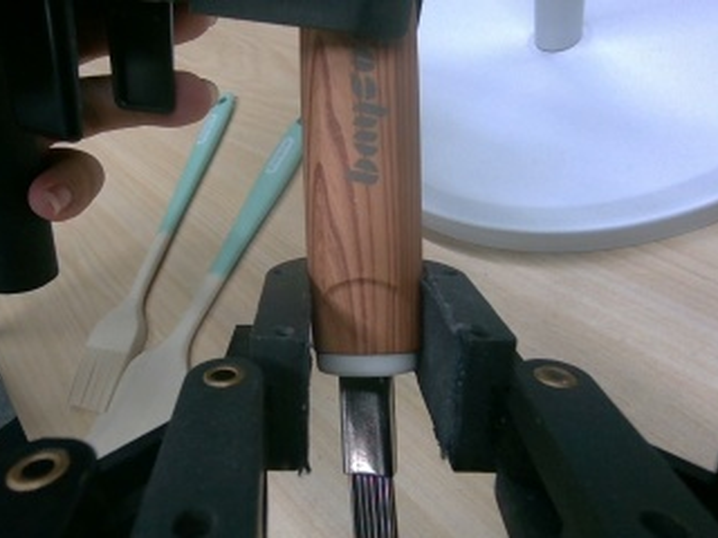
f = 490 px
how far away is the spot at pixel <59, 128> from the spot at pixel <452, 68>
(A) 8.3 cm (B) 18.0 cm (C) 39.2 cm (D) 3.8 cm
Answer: (B) 18.0 cm
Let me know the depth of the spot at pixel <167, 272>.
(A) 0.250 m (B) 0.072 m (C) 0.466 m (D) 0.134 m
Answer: (A) 0.250 m
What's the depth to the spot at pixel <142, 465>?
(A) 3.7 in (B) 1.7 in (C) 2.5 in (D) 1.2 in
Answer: (C) 2.5 in
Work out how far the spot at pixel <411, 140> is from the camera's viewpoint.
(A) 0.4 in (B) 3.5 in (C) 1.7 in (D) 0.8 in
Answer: (B) 3.5 in
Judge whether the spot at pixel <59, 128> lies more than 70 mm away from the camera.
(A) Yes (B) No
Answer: (A) Yes
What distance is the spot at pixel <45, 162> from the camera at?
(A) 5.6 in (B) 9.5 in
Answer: (A) 5.6 in
